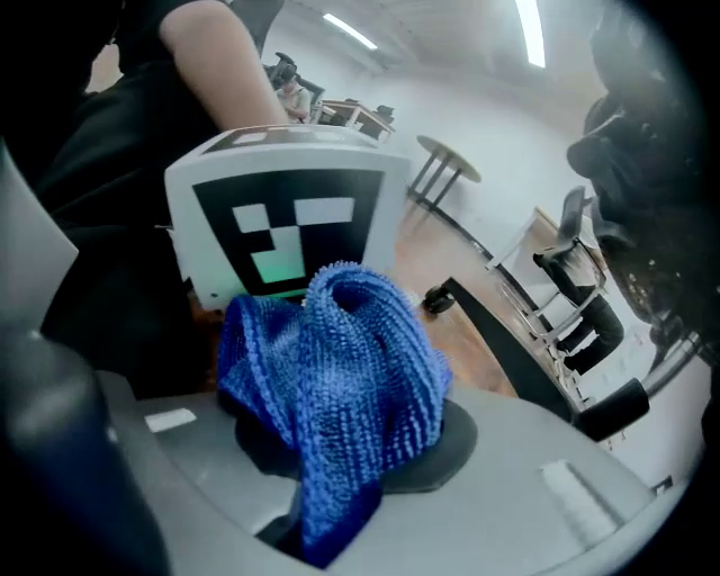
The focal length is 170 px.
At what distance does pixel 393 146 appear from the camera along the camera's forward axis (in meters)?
2.460

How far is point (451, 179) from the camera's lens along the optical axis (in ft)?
6.666

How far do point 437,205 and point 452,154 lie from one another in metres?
0.794

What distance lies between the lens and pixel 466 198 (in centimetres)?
207.0

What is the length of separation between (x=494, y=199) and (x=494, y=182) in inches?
9.70

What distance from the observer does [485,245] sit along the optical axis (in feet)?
6.757

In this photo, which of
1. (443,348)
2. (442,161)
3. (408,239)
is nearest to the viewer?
(443,348)

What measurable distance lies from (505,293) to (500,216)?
4.690ft

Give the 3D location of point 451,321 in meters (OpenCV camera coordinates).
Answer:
(0.238, 0.099, 0.395)

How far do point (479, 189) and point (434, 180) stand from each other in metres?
0.728

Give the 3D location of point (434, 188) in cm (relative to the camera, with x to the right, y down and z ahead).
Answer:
(114.5, -141.0, 222.5)

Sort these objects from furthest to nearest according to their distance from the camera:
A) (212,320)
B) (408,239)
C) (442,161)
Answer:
(442,161), (408,239), (212,320)

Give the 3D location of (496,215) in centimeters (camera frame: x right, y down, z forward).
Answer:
(191.1, -92.8, 187.0)

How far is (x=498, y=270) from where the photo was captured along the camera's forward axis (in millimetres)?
1866

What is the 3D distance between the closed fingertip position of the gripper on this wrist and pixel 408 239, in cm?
66.9

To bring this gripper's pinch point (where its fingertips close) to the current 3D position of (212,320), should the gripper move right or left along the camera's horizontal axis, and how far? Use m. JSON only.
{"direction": "left", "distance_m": 0.161}

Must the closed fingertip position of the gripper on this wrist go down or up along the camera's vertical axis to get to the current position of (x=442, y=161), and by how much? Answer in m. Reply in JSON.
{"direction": "up", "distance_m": 1.603}

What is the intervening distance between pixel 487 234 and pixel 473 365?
246.2cm

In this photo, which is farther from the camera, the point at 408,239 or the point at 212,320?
the point at 408,239

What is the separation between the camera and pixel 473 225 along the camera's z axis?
2.107 meters

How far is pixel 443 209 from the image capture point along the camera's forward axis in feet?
7.567

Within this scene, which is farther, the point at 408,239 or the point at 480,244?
the point at 480,244

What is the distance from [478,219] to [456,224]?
333 millimetres

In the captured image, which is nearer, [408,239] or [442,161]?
[408,239]

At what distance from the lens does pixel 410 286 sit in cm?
41.7

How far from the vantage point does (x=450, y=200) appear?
2212mm

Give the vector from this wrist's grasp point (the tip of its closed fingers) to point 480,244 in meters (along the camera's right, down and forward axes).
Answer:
(1.765, -0.596, 1.989)
